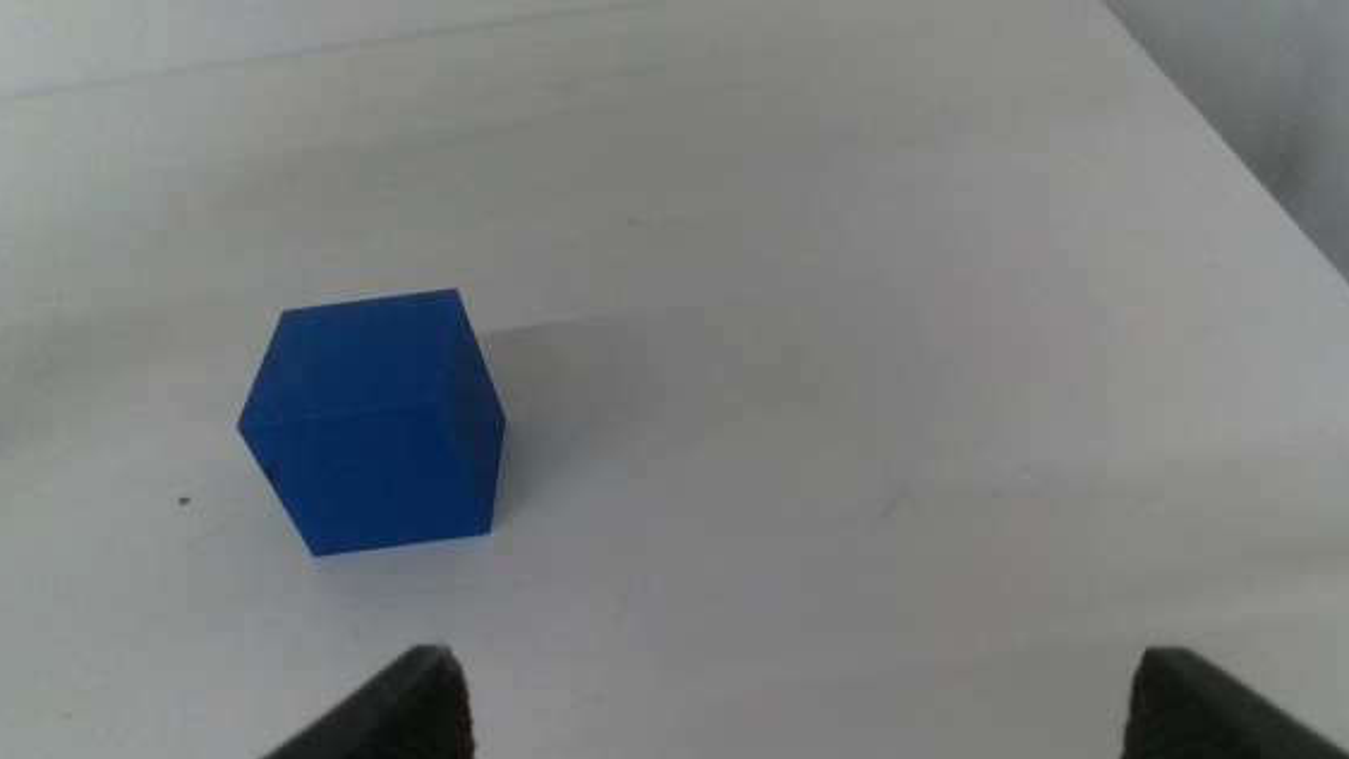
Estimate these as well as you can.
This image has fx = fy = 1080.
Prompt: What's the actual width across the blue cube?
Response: 2.9 in

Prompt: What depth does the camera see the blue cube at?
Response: 10.8 in

